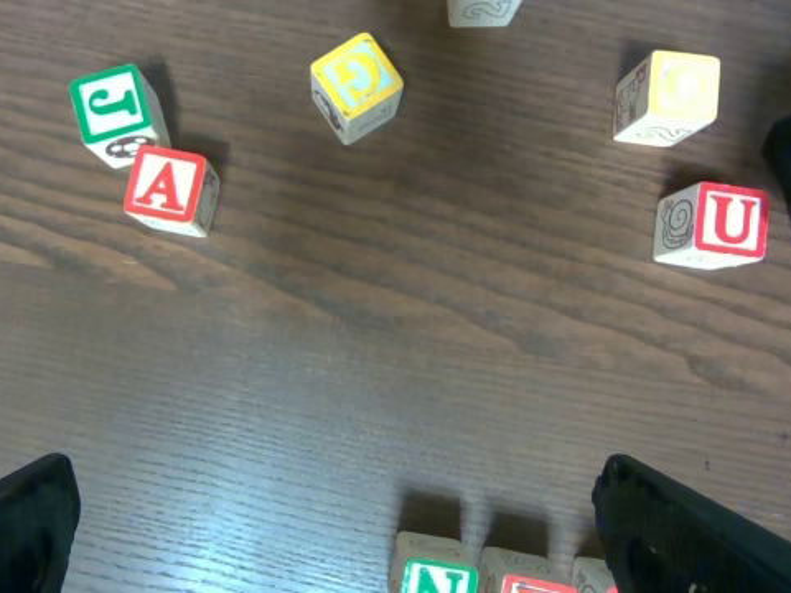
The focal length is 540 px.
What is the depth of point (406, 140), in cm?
25.6
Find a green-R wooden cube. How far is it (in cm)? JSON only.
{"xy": [114, 96], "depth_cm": 22.6}
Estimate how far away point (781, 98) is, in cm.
25.7
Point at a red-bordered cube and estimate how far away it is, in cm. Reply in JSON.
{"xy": [172, 191], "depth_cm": 22.2}
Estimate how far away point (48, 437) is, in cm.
24.5
